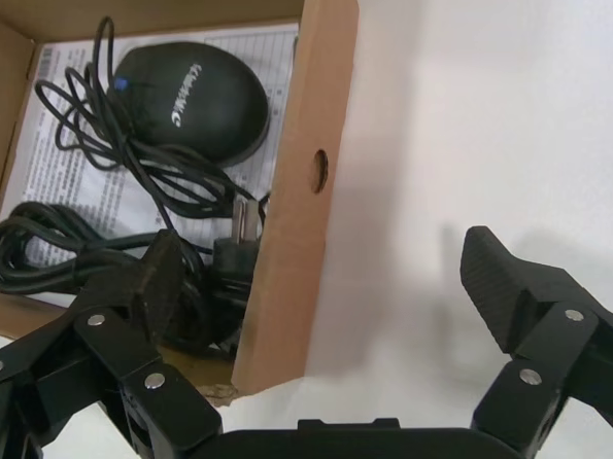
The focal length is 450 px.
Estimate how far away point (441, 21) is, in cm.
18.8
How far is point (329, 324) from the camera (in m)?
0.193
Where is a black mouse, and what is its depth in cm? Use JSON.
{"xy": [190, 91], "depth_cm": 19.5}
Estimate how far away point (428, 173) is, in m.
0.183
